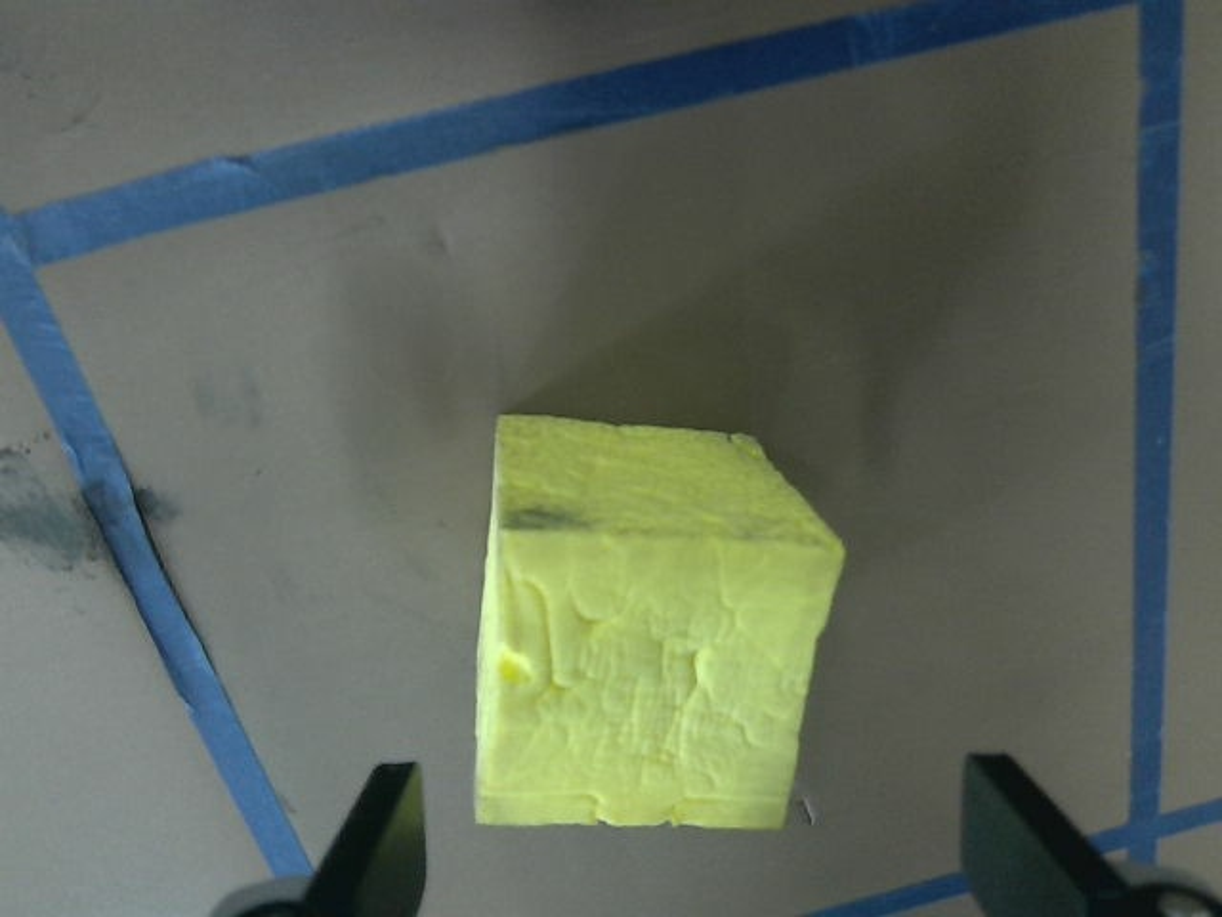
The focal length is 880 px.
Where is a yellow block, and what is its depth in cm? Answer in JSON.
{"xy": [650, 652], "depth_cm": 15.3}
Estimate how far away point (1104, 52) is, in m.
0.184
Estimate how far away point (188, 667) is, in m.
0.209
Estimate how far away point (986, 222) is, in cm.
19.4
